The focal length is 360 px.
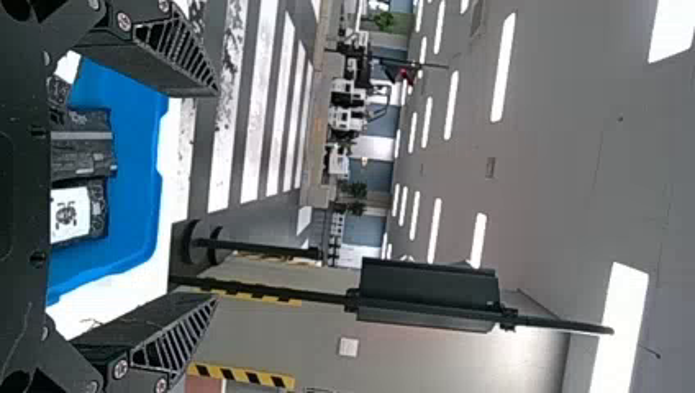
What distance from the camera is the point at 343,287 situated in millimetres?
2802

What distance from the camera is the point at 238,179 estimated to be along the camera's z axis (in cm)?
327.2

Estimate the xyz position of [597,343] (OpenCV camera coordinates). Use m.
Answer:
(1.571, 0.934, 2.211)

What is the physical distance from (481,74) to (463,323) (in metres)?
4.49

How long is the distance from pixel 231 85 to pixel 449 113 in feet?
15.90

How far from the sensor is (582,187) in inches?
101.59

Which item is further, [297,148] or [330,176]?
[330,176]

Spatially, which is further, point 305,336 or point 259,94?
point 259,94

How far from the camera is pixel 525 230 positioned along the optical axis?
336.3 centimetres

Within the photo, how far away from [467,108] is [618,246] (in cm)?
400.9

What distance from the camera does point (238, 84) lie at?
2966mm

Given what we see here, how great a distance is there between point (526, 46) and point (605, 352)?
3179 mm

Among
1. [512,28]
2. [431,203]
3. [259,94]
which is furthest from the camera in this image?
[431,203]

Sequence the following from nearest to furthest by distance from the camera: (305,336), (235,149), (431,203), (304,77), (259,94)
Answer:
(305,336), (235,149), (259,94), (304,77), (431,203)

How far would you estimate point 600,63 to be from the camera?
8.459 feet

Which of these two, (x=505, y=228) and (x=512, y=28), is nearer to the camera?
(x=505, y=228)

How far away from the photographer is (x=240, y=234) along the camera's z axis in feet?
11.51

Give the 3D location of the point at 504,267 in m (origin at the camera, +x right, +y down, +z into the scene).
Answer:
(1.634, 0.761, 3.699)

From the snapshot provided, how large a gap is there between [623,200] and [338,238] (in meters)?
10.31

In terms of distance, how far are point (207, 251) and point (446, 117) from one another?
5.45 meters

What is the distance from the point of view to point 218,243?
2492 mm

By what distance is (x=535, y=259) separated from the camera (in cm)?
311.4

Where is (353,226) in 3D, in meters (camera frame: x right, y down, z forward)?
(0.192, 1.134, 12.756)
